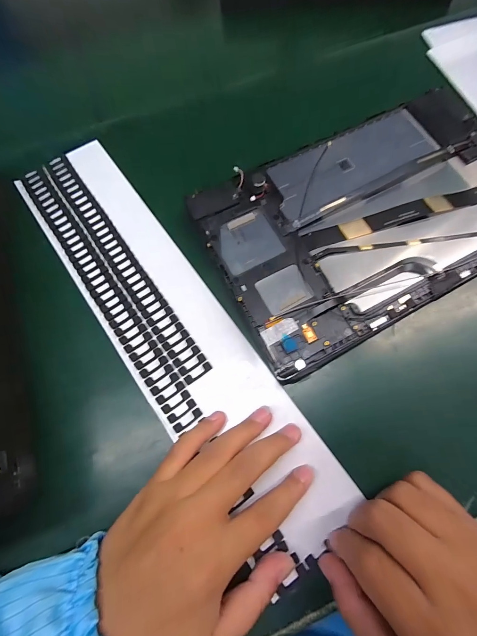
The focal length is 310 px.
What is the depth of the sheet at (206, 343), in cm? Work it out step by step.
Edges: (40, 167), (325, 550)
Real size ≈ 33.1 cm
Apparent size = √((325 - 40)² + (550 - 167)²) = 477 px
Depth = focal length · real size / apparent size = 310 · 33.1 / 477 = 21.5 cm
